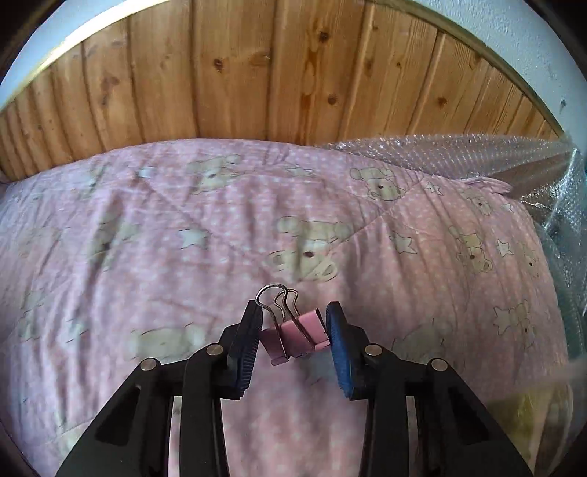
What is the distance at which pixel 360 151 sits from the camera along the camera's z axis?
0.264 metres

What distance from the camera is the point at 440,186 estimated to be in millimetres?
256

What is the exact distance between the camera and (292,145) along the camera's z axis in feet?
0.844

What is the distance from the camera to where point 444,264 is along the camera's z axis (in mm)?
175

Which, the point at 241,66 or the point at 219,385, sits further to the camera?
the point at 241,66

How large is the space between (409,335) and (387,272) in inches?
2.05

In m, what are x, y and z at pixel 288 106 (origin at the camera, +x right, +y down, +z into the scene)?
(-0.005, -0.165, 0.226)

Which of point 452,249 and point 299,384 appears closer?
point 299,384

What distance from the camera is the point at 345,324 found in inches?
3.81

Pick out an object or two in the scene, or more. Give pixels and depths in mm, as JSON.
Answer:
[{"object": "wooden wall panel", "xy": [294, 73], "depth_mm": 193}, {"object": "pink quilt", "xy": [183, 239], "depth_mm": 163}, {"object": "pink binder clip", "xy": [299, 335], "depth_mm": 112}]

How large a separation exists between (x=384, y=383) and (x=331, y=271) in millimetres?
105

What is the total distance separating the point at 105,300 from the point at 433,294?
25.6 cm

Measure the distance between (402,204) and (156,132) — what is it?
322 millimetres

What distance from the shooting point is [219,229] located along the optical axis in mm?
172

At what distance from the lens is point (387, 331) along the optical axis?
0.135 meters

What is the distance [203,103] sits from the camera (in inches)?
8.45

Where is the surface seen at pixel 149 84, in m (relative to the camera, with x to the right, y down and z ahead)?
(-0.178, -0.202, 0.179)

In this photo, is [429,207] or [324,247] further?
[429,207]
